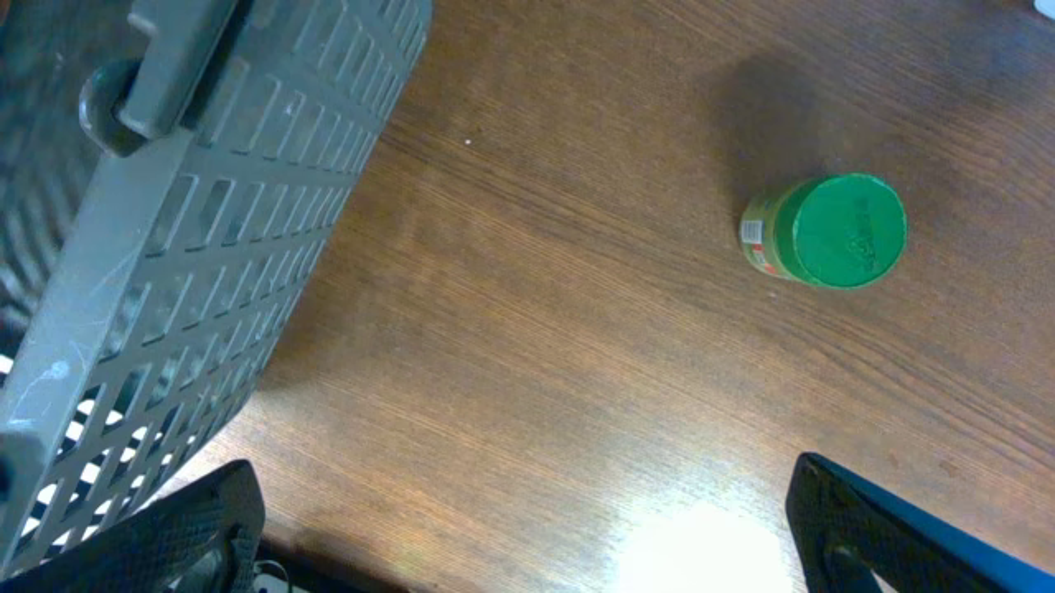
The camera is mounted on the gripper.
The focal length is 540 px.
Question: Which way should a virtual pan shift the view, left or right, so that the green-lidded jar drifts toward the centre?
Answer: right

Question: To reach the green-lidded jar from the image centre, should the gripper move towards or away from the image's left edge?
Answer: away from

